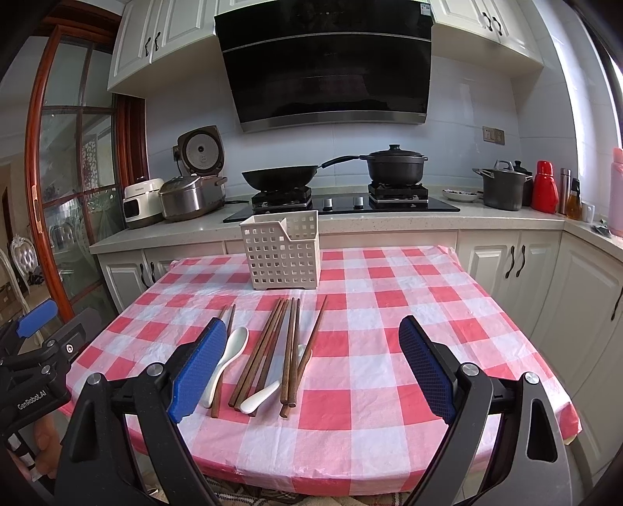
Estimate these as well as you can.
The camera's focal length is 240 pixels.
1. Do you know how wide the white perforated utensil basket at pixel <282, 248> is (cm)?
14.8 cm.
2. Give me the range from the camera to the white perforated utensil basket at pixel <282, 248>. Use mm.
467 mm.
